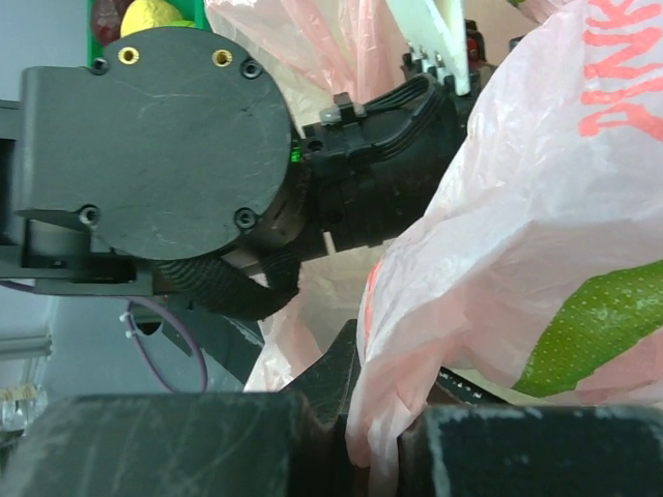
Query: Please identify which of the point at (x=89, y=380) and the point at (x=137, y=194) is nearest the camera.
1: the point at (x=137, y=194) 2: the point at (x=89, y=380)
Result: 1
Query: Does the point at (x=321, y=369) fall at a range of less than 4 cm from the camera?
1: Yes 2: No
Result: 2
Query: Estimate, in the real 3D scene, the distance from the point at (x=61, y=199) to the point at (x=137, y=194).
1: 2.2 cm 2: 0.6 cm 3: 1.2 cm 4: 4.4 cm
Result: 1
